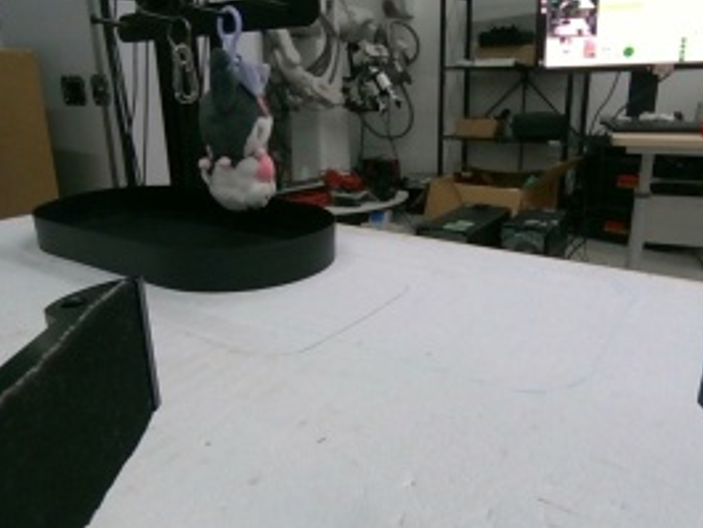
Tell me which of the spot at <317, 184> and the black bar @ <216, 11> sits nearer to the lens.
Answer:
the black bar @ <216, 11>
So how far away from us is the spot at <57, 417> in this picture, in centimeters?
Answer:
6.8 cm
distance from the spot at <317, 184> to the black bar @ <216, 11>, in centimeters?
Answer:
261.7 cm
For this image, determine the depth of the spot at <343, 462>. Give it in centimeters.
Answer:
21.3 cm
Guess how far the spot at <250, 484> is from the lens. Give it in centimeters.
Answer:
20.4 cm
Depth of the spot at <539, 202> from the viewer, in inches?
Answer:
104.7 in
